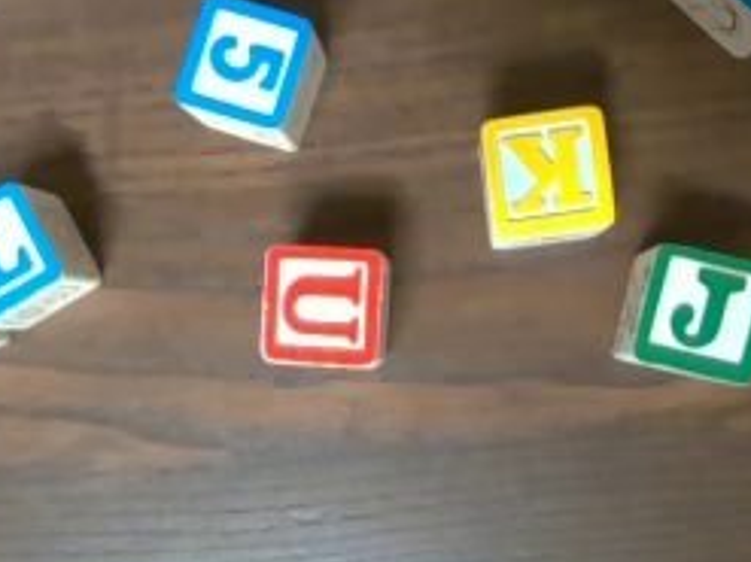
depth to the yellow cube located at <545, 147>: 24 centimetres
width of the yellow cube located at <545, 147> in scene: 3 centimetres
